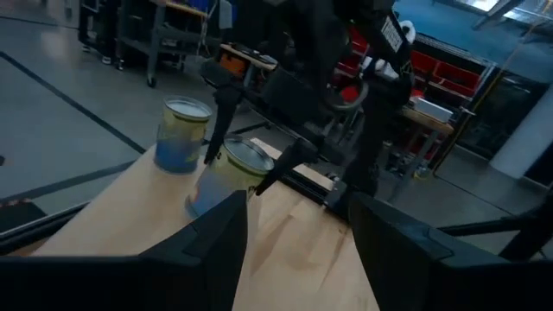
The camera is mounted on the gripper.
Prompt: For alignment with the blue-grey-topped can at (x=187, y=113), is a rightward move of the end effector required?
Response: no

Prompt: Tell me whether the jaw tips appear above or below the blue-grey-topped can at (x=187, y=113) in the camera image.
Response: below

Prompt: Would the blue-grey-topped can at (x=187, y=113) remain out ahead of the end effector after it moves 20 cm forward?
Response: yes

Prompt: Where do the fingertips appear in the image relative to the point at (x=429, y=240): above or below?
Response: above

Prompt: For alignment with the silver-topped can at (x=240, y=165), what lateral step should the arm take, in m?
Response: left 0.051 m

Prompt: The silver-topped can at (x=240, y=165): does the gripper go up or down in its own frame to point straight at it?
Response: down

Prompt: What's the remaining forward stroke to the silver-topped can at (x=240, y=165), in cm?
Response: about 18.0 cm

